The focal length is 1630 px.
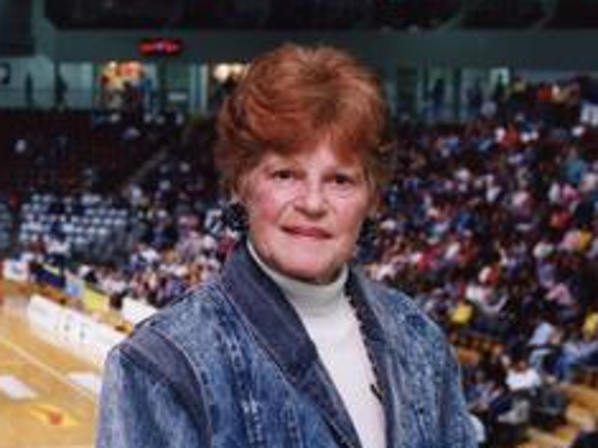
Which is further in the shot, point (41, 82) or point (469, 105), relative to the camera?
point (41, 82)

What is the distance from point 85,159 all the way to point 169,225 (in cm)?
837

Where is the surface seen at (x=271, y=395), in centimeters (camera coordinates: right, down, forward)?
(-3, 21, 202)

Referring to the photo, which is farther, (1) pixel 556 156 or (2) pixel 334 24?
(2) pixel 334 24

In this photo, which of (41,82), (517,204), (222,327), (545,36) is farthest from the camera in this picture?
(41,82)

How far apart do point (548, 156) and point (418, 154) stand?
3.71 m

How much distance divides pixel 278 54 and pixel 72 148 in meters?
42.0

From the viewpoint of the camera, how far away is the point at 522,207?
27863 mm

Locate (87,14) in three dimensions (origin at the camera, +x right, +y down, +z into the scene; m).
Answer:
(-6.21, -6.21, 47.72)

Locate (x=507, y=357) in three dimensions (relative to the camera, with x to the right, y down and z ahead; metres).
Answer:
(2.73, 1.76, 21.90)

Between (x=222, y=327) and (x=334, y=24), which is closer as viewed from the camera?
(x=222, y=327)

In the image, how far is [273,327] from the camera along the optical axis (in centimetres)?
207

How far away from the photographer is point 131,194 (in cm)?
3968

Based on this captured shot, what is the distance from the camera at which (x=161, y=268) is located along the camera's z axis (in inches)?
1225

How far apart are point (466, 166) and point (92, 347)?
8.50 meters

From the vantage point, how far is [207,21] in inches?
1839

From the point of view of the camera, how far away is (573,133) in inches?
1240

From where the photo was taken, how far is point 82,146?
144ft

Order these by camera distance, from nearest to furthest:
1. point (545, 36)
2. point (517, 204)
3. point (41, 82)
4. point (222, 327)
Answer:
point (222, 327)
point (517, 204)
point (545, 36)
point (41, 82)

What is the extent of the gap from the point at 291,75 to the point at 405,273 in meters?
24.2

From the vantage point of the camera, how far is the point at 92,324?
28.8 meters

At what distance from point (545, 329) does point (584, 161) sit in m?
8.24

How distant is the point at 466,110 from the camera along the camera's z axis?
43.4m
